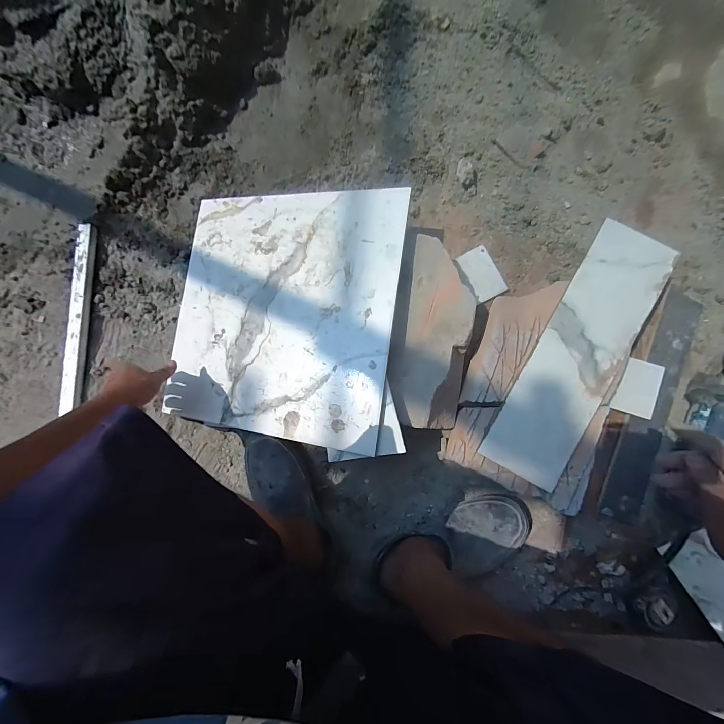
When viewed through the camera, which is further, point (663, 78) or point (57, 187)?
point (57, 187)

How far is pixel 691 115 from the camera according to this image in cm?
60.0

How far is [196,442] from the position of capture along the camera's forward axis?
613 mm

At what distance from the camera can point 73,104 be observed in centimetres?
65.5

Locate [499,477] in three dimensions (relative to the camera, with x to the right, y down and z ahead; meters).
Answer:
(0.208, 0.175, 0.515)

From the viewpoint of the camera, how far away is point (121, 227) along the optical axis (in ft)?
2.128

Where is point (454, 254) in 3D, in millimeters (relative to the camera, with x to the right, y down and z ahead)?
(165, -191, 606)

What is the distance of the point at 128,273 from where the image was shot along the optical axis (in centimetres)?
64.7

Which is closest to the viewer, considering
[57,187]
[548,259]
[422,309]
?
[422,309]

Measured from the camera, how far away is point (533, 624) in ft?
1.770

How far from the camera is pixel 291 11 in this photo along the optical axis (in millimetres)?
657

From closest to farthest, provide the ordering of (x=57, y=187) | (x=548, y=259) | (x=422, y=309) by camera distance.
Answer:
(x=422, y=309) < (x=548, y=259) < (x=57, y=187)

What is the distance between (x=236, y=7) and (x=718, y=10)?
33.93 inches

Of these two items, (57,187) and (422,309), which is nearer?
(422,309)

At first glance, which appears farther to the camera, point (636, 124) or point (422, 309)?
point (636, 124)

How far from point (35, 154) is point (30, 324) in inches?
13.96

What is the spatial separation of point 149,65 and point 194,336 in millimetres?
461

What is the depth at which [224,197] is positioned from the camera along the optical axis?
2.105 feet

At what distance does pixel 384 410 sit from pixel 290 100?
0.619 m

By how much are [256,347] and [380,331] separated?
212 millimetres

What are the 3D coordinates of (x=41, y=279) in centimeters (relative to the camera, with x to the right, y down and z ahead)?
(-60.0, -15.4, 63.8)

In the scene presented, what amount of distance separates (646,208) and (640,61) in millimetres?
269

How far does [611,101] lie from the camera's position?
0.617 meters
